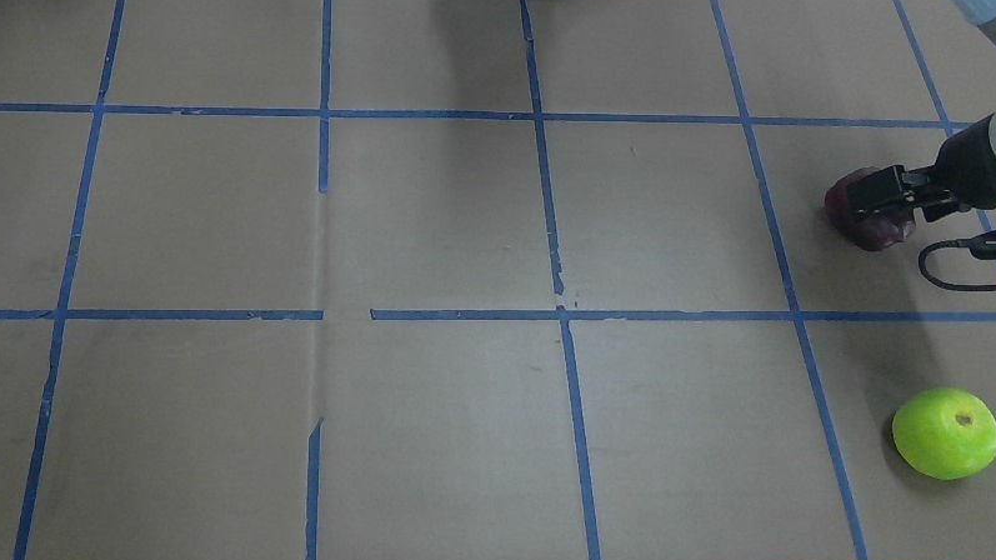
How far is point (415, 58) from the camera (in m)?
1.015
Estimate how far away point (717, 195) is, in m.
0.943
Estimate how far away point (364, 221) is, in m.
0.903
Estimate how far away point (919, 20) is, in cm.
108.6
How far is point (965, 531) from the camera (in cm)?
77.9
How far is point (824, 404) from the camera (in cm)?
83.1
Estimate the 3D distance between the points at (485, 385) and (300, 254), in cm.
22.5
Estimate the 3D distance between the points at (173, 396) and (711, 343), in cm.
52.3
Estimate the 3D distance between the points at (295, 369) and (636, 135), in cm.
46.0
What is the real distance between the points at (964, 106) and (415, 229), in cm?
66.4
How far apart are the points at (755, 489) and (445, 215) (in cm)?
38.6
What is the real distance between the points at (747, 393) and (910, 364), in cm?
17.5
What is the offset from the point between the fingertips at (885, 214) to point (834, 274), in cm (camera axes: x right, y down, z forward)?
-4.5, 6.3, 1.5
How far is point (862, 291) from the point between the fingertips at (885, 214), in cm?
8.2
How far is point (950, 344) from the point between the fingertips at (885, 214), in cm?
14.1
